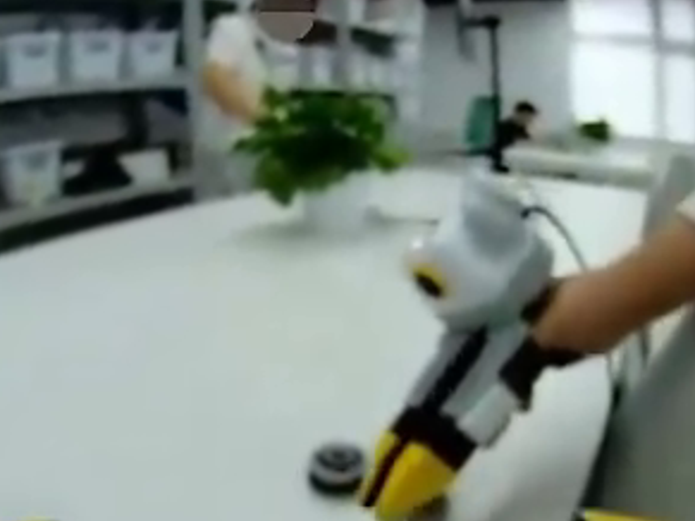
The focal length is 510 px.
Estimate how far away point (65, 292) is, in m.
0.759
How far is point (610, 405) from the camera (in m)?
0.402
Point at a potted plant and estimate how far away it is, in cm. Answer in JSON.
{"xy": [316, 146], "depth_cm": 93.8}
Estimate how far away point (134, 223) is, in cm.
126.7
